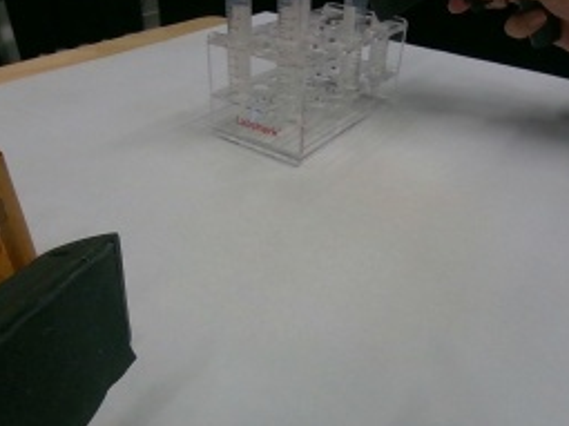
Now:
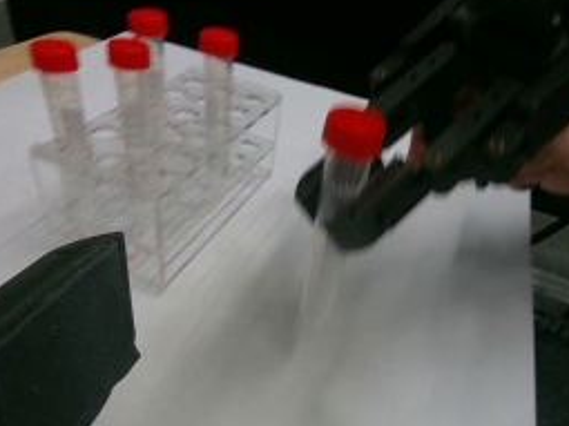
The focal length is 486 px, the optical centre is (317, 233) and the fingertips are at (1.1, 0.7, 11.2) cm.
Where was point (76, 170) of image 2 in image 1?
[240, 54]
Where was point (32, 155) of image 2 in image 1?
[207, 39]
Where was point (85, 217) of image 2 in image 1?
[242, 101]
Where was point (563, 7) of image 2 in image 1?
out of view
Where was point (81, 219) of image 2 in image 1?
[239, 101]
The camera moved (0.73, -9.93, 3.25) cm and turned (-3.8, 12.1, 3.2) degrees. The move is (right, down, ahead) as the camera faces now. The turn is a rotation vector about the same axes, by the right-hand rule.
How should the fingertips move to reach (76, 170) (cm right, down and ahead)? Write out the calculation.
Same point in image 1: (240, 54)
Lens distortion: small
With the camera's turn undone = (240, 54) rotated by (3.8, -12.1, -3.2) degrees = (114, 12)
Shift in y = 12 - 170 = -158 px
Pixels from centre = 12 - 233 = -221 px
Depth = (focal length * move down - pixels from centre * move ahead) / shift = (486 * (-9.93) - (-221) * 3.25) / (-158) = (-4825.98 - (-718.25)) / (-158) = -4107.73 / (-158) = 26.0 cm
Right of the camera = (x - centre x) * depth / focal length = (76 - 317) * 26.0 / 486 = -12.9 cm
Down from the camera = (y - centre y) * depth / focal length = (170 - 233) * 26.0 / 486 = -3.4 cm
From the fingertips = (right, down, depth) - fingertips = (-12.9, -3.4, 26.0) - (1.1, 0.7, 11.2) = (-14.0, -4.1, 14.8) cm
Between the fingers? no
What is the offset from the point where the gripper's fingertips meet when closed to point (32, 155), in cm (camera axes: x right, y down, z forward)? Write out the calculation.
Same point in image 1: (207, 39)
Lens distortion: small
With the camera's turn undone = (207, 39) rotated by (3.8, -12.1, -3.2) degrees = (73, -6)
Shift in y = -6 - 155 = -161 px
Pixels from centre = -6 - 233 = -239 px
Depth = (focal length * move down - pixels from centre * move ahead) / shift = (486 * (-9.93) - (-239) * 3.25) / (-161) = (-4825.98 - (-776.75)) / (-161) = -4049.23 / (-161) = 25.2 cm
Right of the camera = (x - centre x) * depth / focal length = (32 - 317) * 25.2 / 486 = -14.8 cm
Down from the camera = (y - centre y) * depth / focal length = (155 - 233) * 25.2 / 486 = -4.0 cm
From the fingertips = (right, down, depth) - fingertips = (-14.8, -4.0, 25.2) - (1.1, 0.7, 11.2) = (-15.9, -4.7, 14.0) cm
Between the fingers? no
